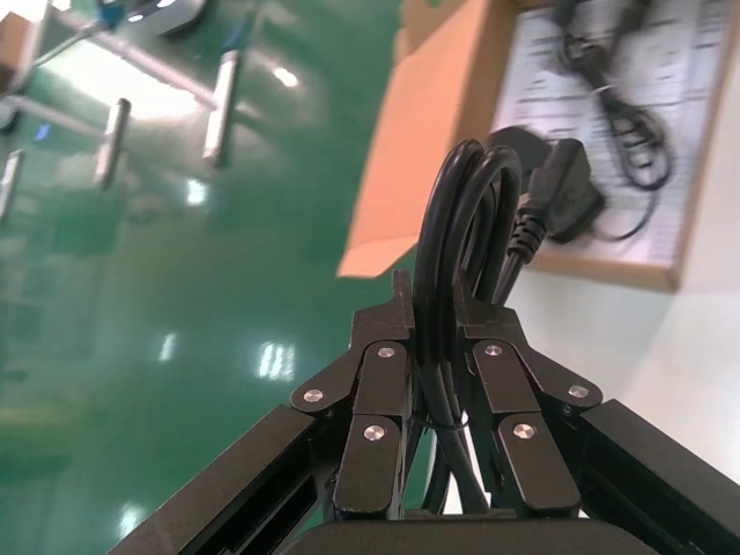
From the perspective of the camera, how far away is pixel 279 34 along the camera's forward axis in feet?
6.624

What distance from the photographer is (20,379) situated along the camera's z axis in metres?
2.549

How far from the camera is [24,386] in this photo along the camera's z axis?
251.9cm

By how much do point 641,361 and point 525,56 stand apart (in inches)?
10.83

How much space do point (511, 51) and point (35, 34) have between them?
1.598m

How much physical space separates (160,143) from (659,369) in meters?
2.385

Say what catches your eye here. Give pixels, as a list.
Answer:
- bundled power cord [473, 198]

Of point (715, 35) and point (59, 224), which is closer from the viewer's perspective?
point (715, 35)

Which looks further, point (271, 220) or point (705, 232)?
point (271, 220)

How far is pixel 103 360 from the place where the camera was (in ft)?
7.205

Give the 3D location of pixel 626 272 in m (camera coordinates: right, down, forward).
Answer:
(0.186, -0.004, 0.355)

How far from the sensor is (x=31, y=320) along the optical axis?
2.626 metres

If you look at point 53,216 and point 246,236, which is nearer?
point 246,236

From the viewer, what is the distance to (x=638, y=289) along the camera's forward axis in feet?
1.157

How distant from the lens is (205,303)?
191.3 centimetres

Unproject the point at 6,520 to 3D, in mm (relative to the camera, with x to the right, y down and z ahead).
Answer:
(-1644, 1104, 2341)

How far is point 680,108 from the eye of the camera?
35.0 cm

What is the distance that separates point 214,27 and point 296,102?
74.6 cm
